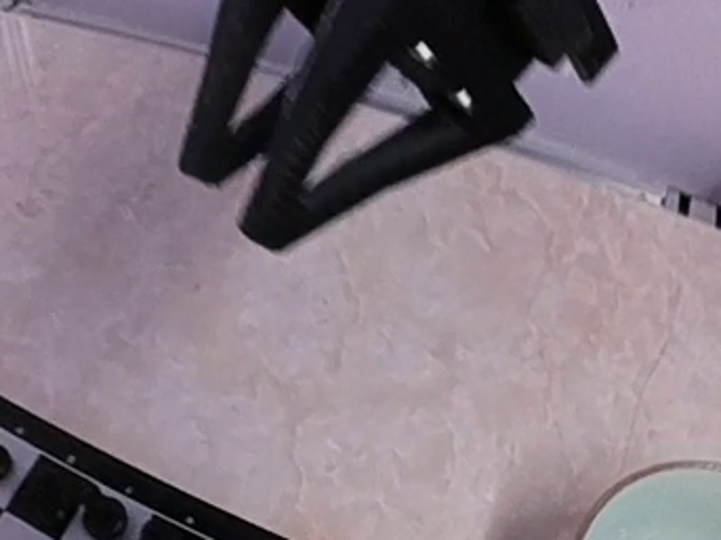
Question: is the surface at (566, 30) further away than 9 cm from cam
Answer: Yes

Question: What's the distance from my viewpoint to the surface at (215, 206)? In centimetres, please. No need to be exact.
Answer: Roughly 44 cm

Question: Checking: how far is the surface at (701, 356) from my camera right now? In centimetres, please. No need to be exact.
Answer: Roughly 39 cm

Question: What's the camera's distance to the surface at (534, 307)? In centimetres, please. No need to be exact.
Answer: Roughly 40 cm

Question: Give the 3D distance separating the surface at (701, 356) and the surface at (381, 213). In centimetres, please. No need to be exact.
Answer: Roughly 21 cm

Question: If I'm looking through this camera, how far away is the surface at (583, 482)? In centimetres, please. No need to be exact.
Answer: Roughly 33 cm

